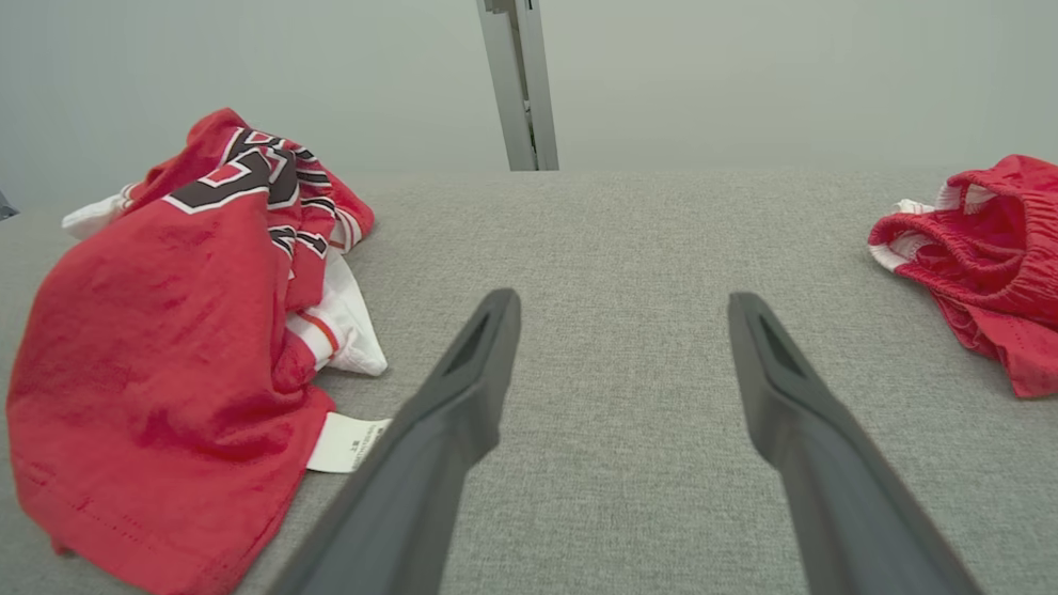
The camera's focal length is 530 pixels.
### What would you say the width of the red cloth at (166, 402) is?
approximately 0.137 m

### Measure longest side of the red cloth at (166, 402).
approximately 0.213 m

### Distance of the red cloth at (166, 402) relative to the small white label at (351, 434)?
approximately 0.076 m

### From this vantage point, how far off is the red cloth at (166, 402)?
approximately 0.213 m

